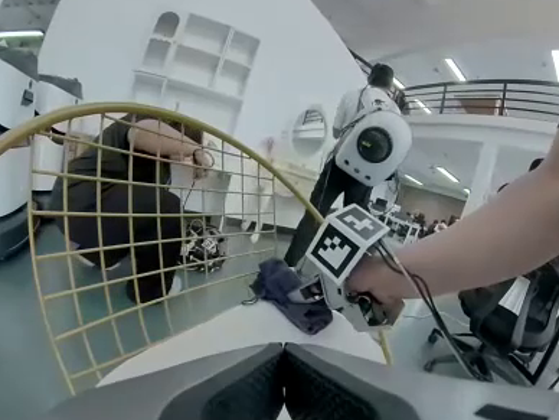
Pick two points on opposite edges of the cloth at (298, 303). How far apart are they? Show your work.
Physical span ≈ 16.3 cm
Edges: (259, 270), (326, 327)
Apparent span = √((326 − 259)² + (327 − 270)²) = 88 px
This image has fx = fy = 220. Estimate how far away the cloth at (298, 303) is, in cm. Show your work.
Distance from the camera = focal length × physical span / apparent span = 220 × 16.3 / 88 = 40.8 cm
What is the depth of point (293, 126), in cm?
221.4
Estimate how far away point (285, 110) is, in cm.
211.0
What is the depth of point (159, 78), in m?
1.471
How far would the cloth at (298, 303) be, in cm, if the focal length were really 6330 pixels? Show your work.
Distance from the camera = focal length × physical span / apparent span = 6330 × 16.3 / 88 = 1172.5 cm
